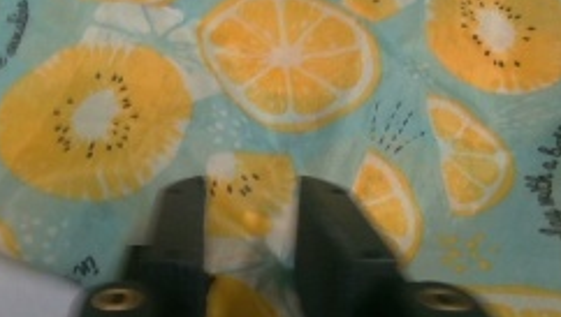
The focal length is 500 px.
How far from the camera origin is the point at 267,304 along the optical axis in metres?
0.094

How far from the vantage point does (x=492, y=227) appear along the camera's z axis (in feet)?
0.412

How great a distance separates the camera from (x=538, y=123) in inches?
5.62

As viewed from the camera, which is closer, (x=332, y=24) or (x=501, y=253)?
(x=501, y=253)

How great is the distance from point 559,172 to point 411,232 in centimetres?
4.9

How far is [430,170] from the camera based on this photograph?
0.130m

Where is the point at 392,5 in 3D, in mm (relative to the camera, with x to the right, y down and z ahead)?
(32, -45, 159)

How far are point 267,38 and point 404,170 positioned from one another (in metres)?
0.052

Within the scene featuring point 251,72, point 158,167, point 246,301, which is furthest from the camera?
point 251,72

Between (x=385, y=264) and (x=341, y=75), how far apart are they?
0.254ft

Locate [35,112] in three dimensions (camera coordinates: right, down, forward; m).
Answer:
(-0.060, -0.012, 0.117)

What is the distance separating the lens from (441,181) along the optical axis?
0.129m

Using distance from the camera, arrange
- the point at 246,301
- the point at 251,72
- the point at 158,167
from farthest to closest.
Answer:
1. the point at 251,72
2. the point at 158,167
3. the point at 246,301

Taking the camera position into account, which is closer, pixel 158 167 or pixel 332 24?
pixel 158 167

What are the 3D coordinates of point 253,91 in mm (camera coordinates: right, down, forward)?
(-8, -17, 133)

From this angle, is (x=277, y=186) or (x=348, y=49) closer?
(x=277, y=186)

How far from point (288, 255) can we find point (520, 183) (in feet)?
0.220

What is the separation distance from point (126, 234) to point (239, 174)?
0.102 ft

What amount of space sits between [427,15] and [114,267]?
0.383 feet

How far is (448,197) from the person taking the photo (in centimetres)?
12.7

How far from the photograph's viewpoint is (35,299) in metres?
0.100

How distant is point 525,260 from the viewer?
123 millimetres

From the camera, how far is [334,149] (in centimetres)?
12.9
